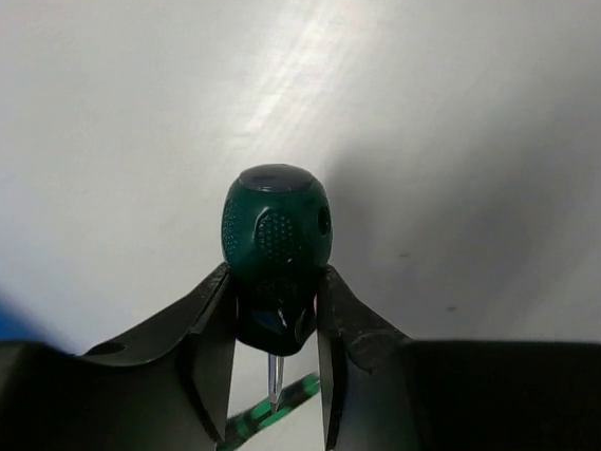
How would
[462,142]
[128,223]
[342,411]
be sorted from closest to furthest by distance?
[342,411] < [462,142] < [128,223]

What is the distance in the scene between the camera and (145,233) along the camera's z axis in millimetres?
219

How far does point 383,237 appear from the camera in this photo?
0.194m

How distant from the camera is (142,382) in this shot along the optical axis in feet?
0.192

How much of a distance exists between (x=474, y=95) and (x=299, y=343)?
0.122m

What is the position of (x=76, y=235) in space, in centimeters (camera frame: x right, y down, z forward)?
(-12.5, 0.5, 22.9)

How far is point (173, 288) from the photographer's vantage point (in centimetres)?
22.5

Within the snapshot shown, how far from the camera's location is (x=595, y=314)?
0.184m

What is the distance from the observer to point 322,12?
0.569 ft

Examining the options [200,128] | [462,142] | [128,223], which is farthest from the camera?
[128,223]

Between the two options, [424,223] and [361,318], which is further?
[424,223]

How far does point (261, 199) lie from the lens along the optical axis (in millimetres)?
122

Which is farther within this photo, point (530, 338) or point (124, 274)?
point (124, 274)

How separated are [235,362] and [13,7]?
214 millimetres

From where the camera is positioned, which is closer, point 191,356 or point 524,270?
point 191,356

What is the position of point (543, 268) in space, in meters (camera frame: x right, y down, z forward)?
(0.107, 0.019, 0.183)

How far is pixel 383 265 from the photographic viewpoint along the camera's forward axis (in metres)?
0.198

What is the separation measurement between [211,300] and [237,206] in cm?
3.1

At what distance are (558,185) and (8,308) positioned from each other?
0.310 m

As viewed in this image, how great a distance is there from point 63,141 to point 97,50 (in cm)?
5.1

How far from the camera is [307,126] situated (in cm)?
18.7

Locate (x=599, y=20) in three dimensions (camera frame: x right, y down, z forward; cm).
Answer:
(11.2, -7.7, 15.6)

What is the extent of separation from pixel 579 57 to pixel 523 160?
4.2 cm
